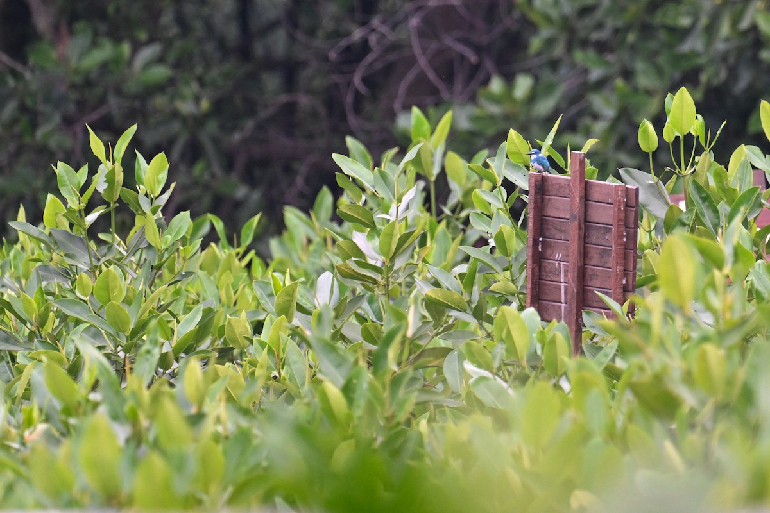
How far does the camera sit from the glossy green leaf at column 682, row 112 in feet? Round it.
=> 10 ft
Is distance camera to the young light green leaf at column 677, row 271 smaller than 5 ft?
=> no
Please report the distance between the lens and the green leaf at column 101, row 457. Report lengths in feet. Round it.
=> 7 ft
What distance is pixel column 581, row 286 from the camera at in feet? Round it.
=> 9 ft
Am I right that pixel column 709, row 415 is closer to the camera than pixel column 554, row 229, or not?
=> yes
Distance of pixel column 587, row 270 from the lens in feet? Round it.
=> 10 ft
Now find how far the young light green leaf at column 677, row 271 is from the green leaf at column 101, row 457. Report lengths in feet. Round it.
=> 3 ft
